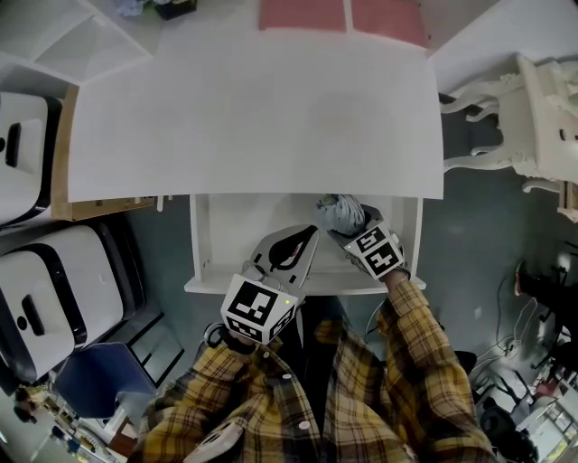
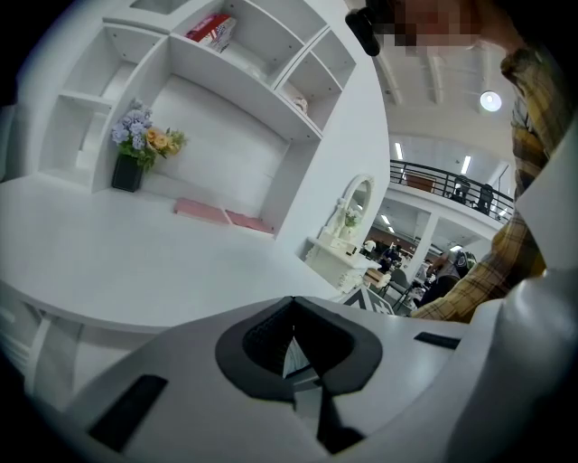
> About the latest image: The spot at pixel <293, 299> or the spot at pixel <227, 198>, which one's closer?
The spot at pixel <293, 299>
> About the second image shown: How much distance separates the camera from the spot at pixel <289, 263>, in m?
Approx. 0.427 m
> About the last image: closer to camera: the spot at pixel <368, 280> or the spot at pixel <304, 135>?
The spot at pixel <304, 135>
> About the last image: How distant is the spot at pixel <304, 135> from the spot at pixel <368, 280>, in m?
Approx. 1.299 m
